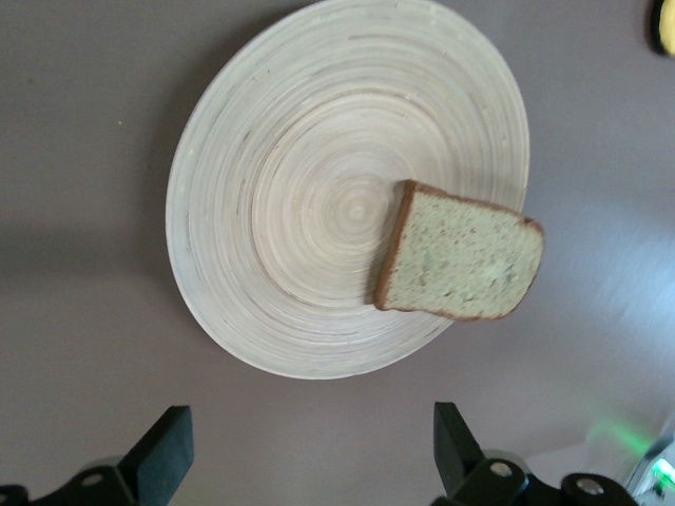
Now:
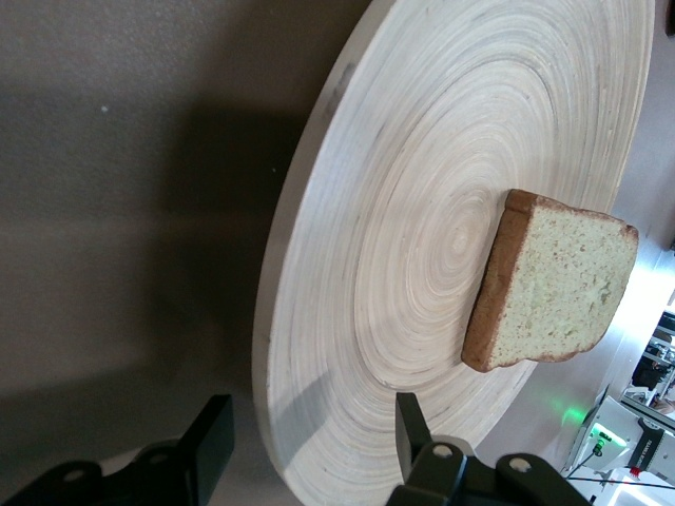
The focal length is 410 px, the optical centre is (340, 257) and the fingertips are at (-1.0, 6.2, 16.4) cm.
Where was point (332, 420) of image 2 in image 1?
[237, 299]
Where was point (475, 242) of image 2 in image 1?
[374, 214]
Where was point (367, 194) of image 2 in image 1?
[249, 168]
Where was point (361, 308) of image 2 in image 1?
[260, 236]
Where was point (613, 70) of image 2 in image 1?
[486, 96]
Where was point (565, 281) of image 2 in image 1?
[458, 255]
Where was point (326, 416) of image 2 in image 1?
[231, 294]
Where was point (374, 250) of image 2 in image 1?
[267, 202]
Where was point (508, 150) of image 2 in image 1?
[396, 151]
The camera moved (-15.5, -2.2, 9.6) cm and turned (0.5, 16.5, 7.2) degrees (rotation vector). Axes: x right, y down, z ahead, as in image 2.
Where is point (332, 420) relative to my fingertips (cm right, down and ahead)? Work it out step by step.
In image 1: (237, 299)
Lens distortion: small
Without the rotation = (237, 299) rotated by (-0.5, -16.5, -7.2) degrees = (105, 330)
Parallax in x = 105 - 332 = -227 px
Pixels from centre = 105 - 340 = -235 px
Depth = (focal length * move right - pixels from centre * move ahead) / parallax = (410 * (-15.5) - (-235) * 9.6) / (-227) = (-6355 - (-2256)) / (-227) = -4099 / (-227) = 18.1 cm
Right of the camera = (x - centre x) * depth / focal length = (332 - 340) * 18.1 / 410 = -0.4 cm
Down from the camera = (y - centre y) * depth / focal length = (420 - 257) * 18.1 / 410 = 7.2 cm
From the fingertips = (right, down, depth) - fingertips = (-0.4, 7.2, 18.1) - (-1.0, 6.2, 16.4) = (0.6, 1.0, 1.7) cm
Would the fingertips close on that exact spot? no
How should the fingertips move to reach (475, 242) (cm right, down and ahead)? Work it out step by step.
In image 1: (374, 214)
Lens distortion: small
Without the rotation = (374, 214) rotated by (-0.5, -16.5, -7.2) degrees = (249, 220)
Parallax in x = 249 - 475 = -226 px
Pixels from centre = 249 - 340 = -91 px
Depth = (focal length * move right - pixels from centre * move ahead) / parallax = (410 * (-15.5) - (-91) * 9.6) / (-226) = (-6355 - (-873.6)) / (-226) = -5481.4 / (-226) = 24.3 cm
Right of the camera = (x - centre x) * depth / focal length = (475 - 340) * 24.3 / 410 = 8.0 cm
Down from the camera = (y - centre y) * depth / focal length = (242 - 257) * 24.3 / 410 = -0.9 cm
From the fingertips = (right, down, depth) - fingertips = (8.0, -0.9, 24.3) - (-1.0, 6.2, 16.4) = (9.0, -7.1, 7.9) cm
Would the fingertips close on that exact spot? no
